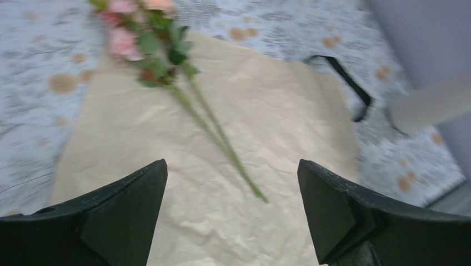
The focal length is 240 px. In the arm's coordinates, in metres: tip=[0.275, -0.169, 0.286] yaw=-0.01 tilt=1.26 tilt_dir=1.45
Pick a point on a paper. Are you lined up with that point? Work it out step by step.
Paper: at (275, 101)
Spot straight below the gripper: (181, 203)
Gap right in the picture: about 0.180 m
Gap up in the picture: about 0.218 m
Picture right, in the arm's axes = (cos(yaw), sin(yaw)) = (cos(-0.01), sin(-0.01)) = (1.000, -0.010)
Picture up, in the arm's axes = (-sin(yaw), cos(yaw)) = (0.010, 1.000)
Move = gap right * picture right + gap up * picture up = 0.180 * (1.000, -0.010) + 0.218 * (0.010, 1.000) = (0.182, 0.216) m
Target = tip + move = (0.275, -0.169) + (0.182, 0.216) = (0.457, 0.047) m
Distance to move = sqrt(0.182^2 + 0.216^2) = 0.282 m
Lined up (within 0.02 m)? 0.282 >= 0.02, so no
